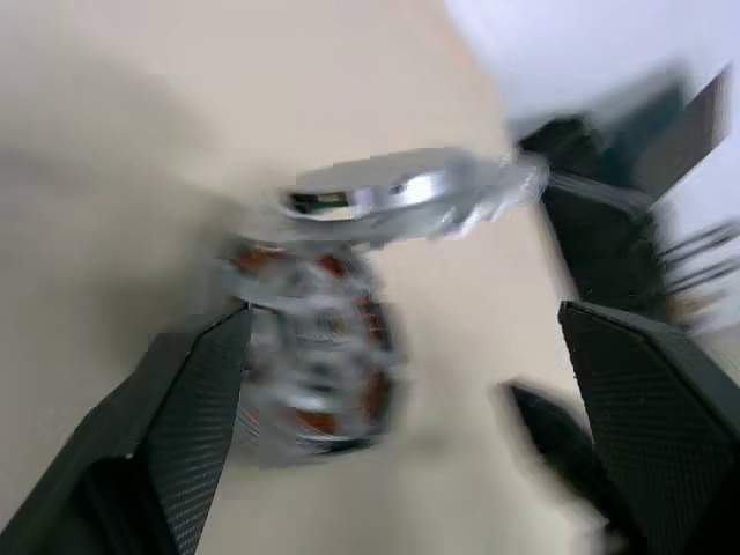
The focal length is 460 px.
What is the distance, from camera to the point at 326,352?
0.544 feet

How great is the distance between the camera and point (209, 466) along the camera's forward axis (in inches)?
2.99

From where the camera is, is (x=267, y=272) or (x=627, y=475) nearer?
(x=627, y=475)

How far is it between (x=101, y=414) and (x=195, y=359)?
0.015 m

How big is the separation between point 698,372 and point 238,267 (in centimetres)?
12.8

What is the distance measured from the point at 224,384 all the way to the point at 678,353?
0.076 metres

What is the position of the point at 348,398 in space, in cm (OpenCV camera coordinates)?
(-0.8, 4.4, 16.7)

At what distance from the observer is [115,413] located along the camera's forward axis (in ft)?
0.198

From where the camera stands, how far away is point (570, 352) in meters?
0.100

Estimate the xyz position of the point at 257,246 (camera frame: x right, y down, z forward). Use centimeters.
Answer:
(-3.8, -1.1, 15.3)

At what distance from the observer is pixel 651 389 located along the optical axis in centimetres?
6.9

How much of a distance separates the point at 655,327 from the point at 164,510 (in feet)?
0.263

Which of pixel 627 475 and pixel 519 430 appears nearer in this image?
pixel 627 475

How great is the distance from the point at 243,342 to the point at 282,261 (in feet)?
0.211

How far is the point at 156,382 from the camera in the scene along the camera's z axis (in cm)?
6.4

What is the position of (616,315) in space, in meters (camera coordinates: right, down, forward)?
(0.047, 0.007, 0.085)

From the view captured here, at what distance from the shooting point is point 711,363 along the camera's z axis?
66mm

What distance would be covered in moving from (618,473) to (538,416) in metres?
0.120

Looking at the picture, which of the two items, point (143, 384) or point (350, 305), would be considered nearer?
point (143, 384)

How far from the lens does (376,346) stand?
193 millimetres

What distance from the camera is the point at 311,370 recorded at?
15.6 cm
